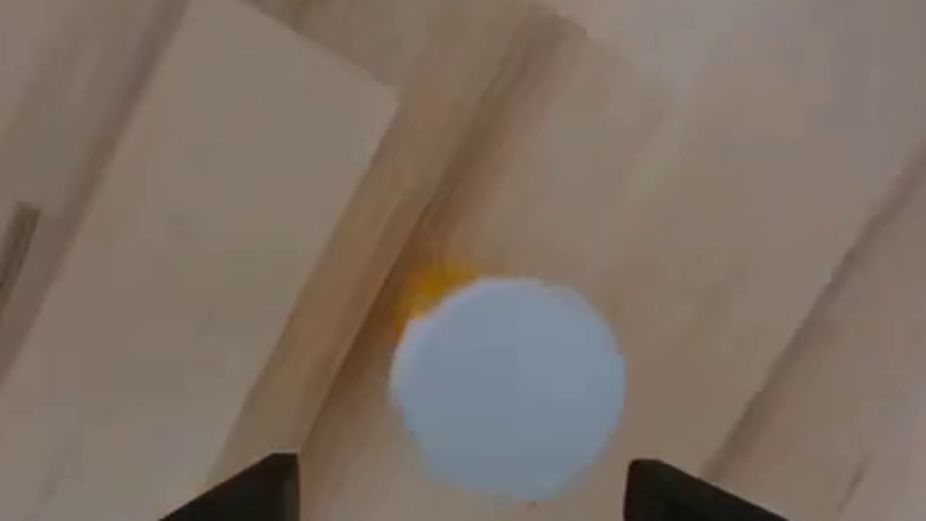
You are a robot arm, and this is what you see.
### Determine the physical width of the white cap. (in centimeters) Answer in a sentence.
I'd estimate 2.6 centimeters.

### i need the depth for the white cap
(in centimeters) Answer in a sentence.
I'd estimate 8.5 centimeters.

